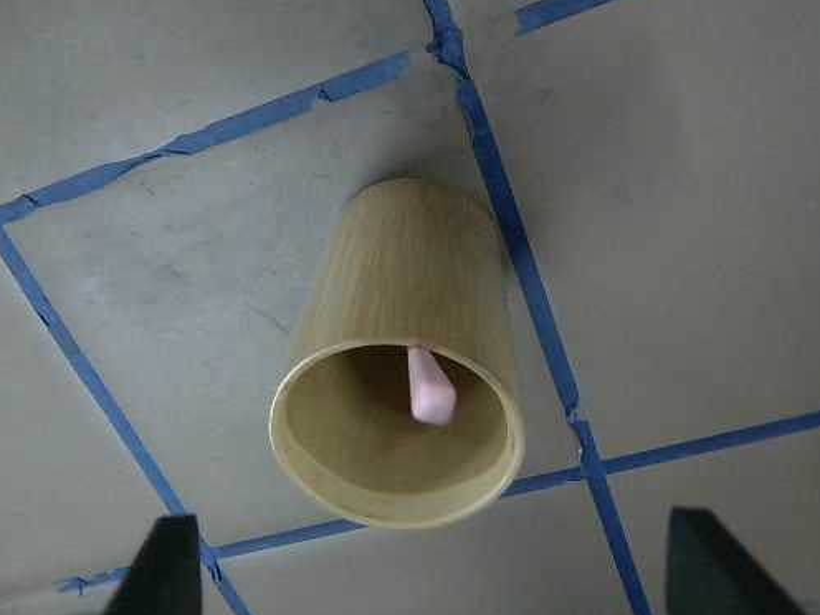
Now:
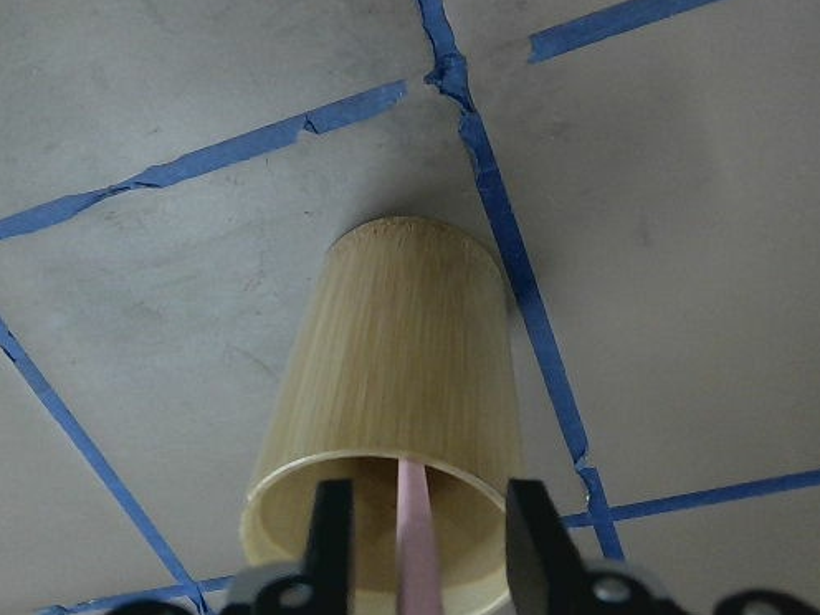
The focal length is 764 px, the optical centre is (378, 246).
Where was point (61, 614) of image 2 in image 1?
[81, 586]
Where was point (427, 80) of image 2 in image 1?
[427, 51]
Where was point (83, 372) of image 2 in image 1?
[112, 335]
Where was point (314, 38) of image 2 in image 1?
[329, 15]
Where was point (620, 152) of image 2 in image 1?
[599, 115]
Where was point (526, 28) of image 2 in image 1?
[513, 3]
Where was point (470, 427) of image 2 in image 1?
[469, 329]
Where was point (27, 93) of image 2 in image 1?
[73, 68]
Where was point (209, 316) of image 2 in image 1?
[230, 277]
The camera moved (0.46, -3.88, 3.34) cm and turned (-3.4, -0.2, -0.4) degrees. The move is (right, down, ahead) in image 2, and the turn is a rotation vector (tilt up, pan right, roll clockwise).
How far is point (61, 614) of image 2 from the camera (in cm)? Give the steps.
In image 1: (81, 586)
Lens distortion: small
Without the rotation = (81, 586) rotated by (3.4, 0.2, 0.4) degrees = (89, 531)
Parallax in y = 531 - 614 = -83 px
Pixels from centre = 531 - 246 = 285 px
Depth = (focal length · move down - pixels from centre · move ahead) / parallax = (764 · (-3.88) - 285 · 3.34) / (-83) = (-2964.32 - 951.9) / (-83) = -3916.22 / (-83) = 47.2 cm
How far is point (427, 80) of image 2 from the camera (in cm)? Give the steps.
In image 1: (427, 51)
Lens distortion: small
Without the rotation = (427, 51) rotated by (3.4, 0.2, 0.4) degrees = (432, 2)
Parallax in y = 2 - 80 = -78 px
Pixels from centre = 2 - 246 = -244 px
Depth = (focal length · move down - pixels from centre · move ahead) / parallax = (764 · (-3.88) - (-244) · 3.34) / (-78) = (-2964.32 - (-814.96)) / (-78) = -2149.36 / (-78) = 27.6 cm
